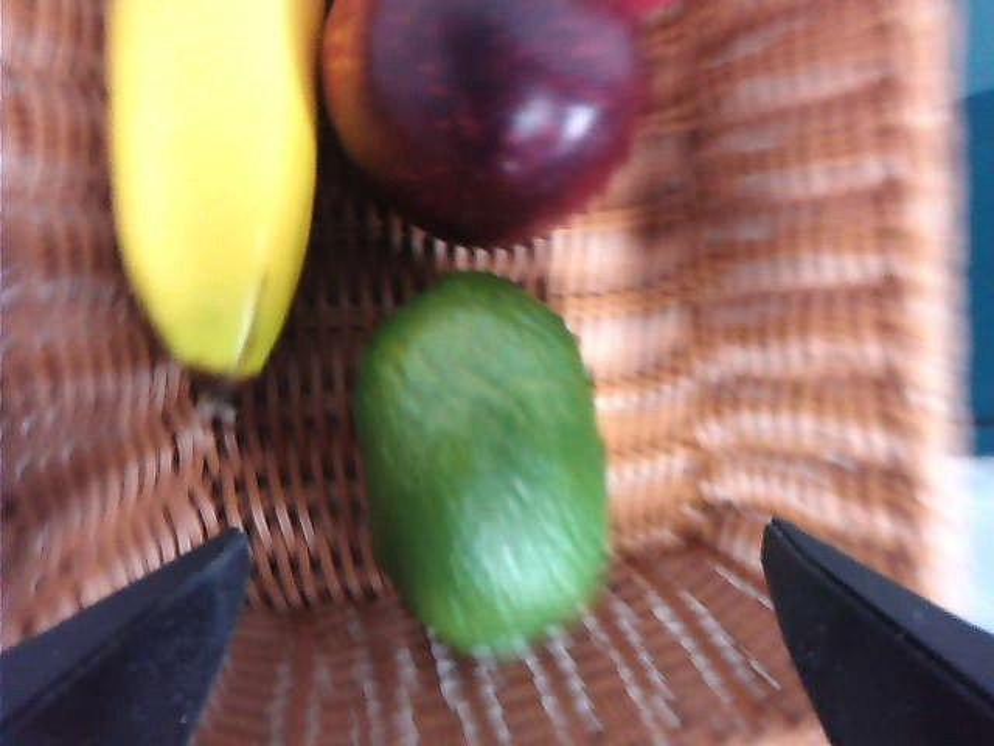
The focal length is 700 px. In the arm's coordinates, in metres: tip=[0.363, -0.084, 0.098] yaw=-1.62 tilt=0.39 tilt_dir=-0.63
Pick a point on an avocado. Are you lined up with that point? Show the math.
Avocado: at (474, 403)
Spot straight below the gripper: (501, 527)
Gap right in the image ≈ -0.004 m
Gap up in the image ≈ 0.024 m
Image right, in the arm's axes = (cos(yaw), sin(yaw)) = (cos(-1.62), sin(-1.62)) = (-0.049, -0.999)
Image up, in the arm's axes = (-sin(yaw), cos(yaw)) = (0.999, -0.049)
Move = gap right × image right + gap up × image up = -0.004 × (-0.049, -0.999) + 0.024 × (0.999, -0.049) = (0.024, 0.003) m
Goal = tip + move = (0.363, -0.084) + (0.024, 0.003) = (0.387, -0.081) m
Length of the move = √(0.024² + 0.003²) = 0.024 m
Lined up (within 0.02 m)? 0.024 ≥ 0.02, so no
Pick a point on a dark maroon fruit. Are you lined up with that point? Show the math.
Dark maroon fruit: at (485, 112)
Spot straight below the gripper: (501, 527)
Gap right in the image ≈ -0.004 m
Gap up in the image ≈ 0.075 m
Image right, in the arm's axes = (cos(yaw), sin(yaw)) = (cos(-1.62), sin(-1.62)) = (-0.049, -0.999)
Image up, in the arm's axes = (-sin(yaw), cos(yaw)) = (0.999, -0.049)
Move = gap right × image right + gap up × image up = -0.004 × (-0.049, -0.999) + 0.075 × (0.999, -0.049) = (0.075, 0.000) m
Goal = tip + move = (0.363, -0.084) + (0.075, 0.000) = (0.438, -0.084) m
Length of the move = √(0.075² + 0.000²) = 0.075 m
Lined up (within 0.02 m)? 0.075 ≥ 0.02, so no
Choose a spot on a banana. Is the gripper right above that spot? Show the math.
Banana: at (212, 78)
Spot straight below the gripper: (501, 527)
Gap right in the image ≈ -0.051 m
Gap up in the image ≈ 0.084 m
Image right, in the arm's axes = (cos(yaw), sin(yaw)) = (cos(-1.62), sin(-1.62)) = (-0.049, -0.999)
Image up, in the arm's axes = (-sin(yaw), cos(yaw)) = (0.999, -0.049)
Move = gap right × image right + gap up × image up = -0.051 × (-0.049, -0.999) + 0.084 × (0.999, -0.049) = (0.086, 0.047) m
Goal = tip + move = (0.363, -0.084) + (0.086, 0.047) = (0.449, -0.037) m
Length of the move = √(0.086² + 0.047²) = 0.098 m
Lined up (within 0.02 m)? 0.098 ≥ 0.02, so no
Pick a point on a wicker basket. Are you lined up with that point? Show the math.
Wicker basket: at (754, 288)
Spot straight below the gripper: (501, 527)
Gap right in the image ≈ 0.073 m
Gap up in the image ≈ 0.050 m
Image right, in the arm's axes = (cos(yaw), sin(yaw)) = (cos(-1.62), sin(-1.62)) = (-0.049, -0.999)
Image up, in the arm's axes = (-sin(yaw), cos(yaw)) = (0.999, -0.049)
Move = gap right × image right + gap up × image up = 0.073 × (-0.049, -0.999) + 0.050 × (0.999, -0.049) = (0.046, -0.075) m
Goal = tip + move = (0.363, -0.084) + (0.046, -0.075) = (0.409, -0.159) m
Length of the move = √(0.046² + (-0.075)²) = 0.088 m
Lined up (within 0.02 m)? 0.088 ≥ 0.02, so no
